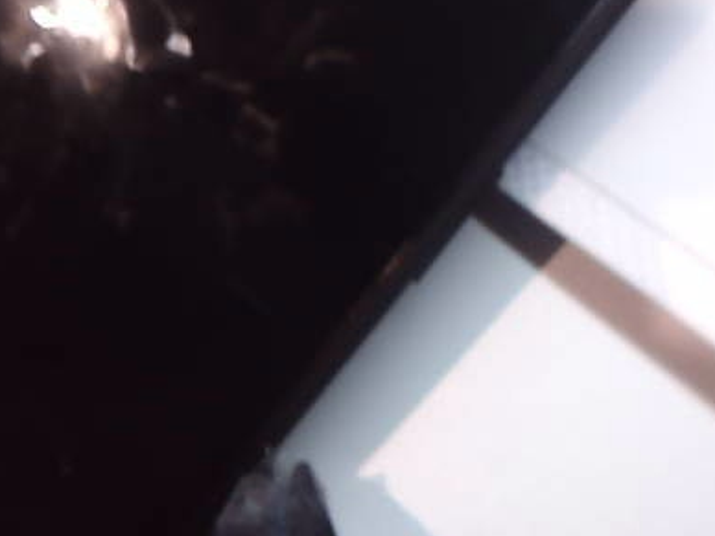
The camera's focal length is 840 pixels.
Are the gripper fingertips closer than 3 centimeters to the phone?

no

